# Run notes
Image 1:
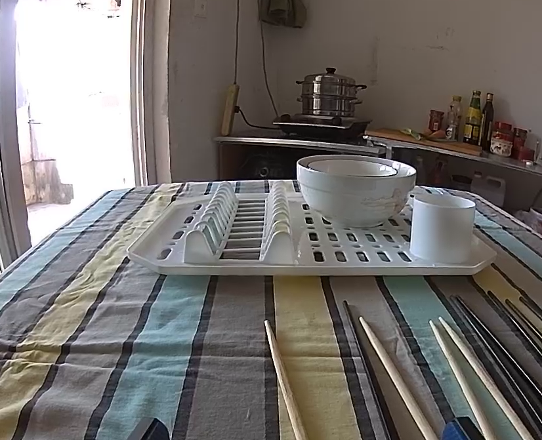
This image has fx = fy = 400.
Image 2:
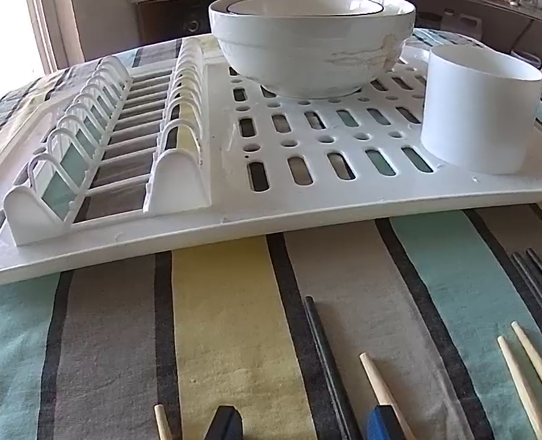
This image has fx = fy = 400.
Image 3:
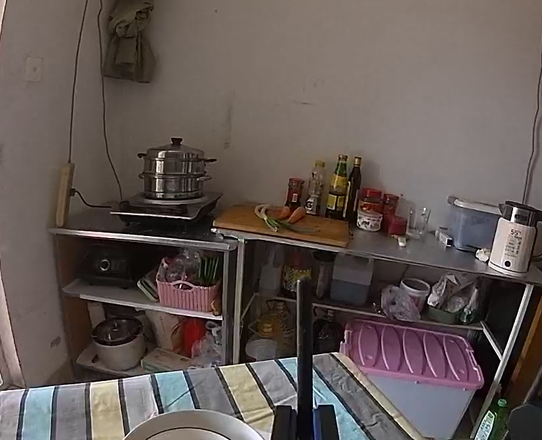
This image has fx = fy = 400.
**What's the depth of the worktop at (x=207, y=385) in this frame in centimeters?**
around 55.0 centimetres

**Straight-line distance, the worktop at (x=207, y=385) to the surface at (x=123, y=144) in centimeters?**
around 147.5 centimetres

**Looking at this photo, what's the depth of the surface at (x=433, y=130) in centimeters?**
around 155.0 centimetres

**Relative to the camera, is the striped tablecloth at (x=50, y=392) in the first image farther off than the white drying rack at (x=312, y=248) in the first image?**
no

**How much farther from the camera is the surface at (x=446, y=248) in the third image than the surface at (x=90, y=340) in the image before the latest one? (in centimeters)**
124.7 centimetres

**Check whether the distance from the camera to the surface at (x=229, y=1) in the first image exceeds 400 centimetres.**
no

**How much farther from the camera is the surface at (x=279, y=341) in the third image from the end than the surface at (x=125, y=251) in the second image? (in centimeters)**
10.6 centimetres

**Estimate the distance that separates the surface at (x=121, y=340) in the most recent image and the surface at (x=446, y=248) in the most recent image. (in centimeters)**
around 133.1 centimetres

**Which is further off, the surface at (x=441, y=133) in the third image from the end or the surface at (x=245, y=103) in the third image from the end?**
the surface at (x=245, y=103) in the third image from the end

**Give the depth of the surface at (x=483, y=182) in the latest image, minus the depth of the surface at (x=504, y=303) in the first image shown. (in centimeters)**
121.7 centimetres

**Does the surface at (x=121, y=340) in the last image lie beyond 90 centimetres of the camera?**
yes

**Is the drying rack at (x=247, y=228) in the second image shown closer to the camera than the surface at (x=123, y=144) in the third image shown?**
yes

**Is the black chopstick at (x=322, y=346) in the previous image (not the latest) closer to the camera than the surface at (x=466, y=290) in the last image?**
yes

